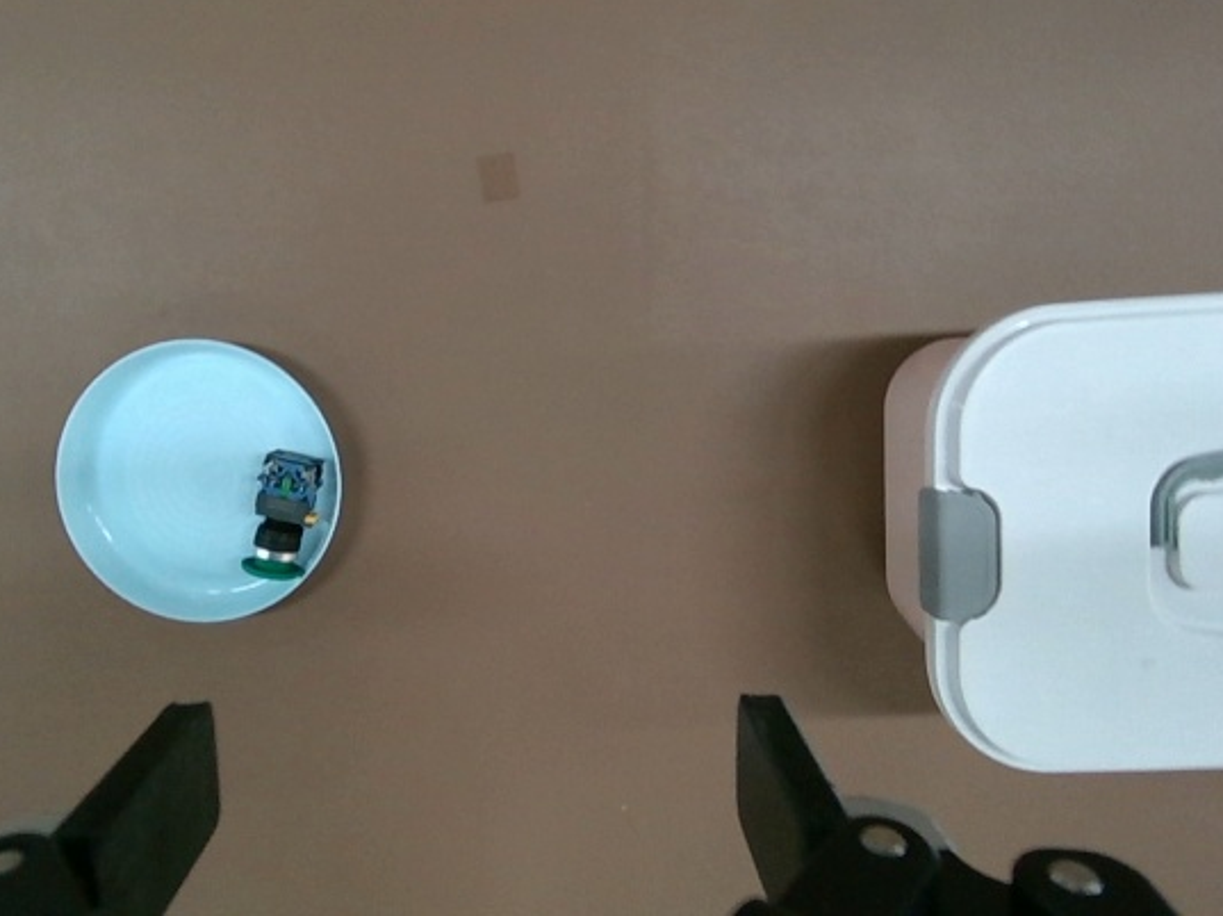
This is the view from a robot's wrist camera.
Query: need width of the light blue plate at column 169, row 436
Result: Roughly 185 millimetres
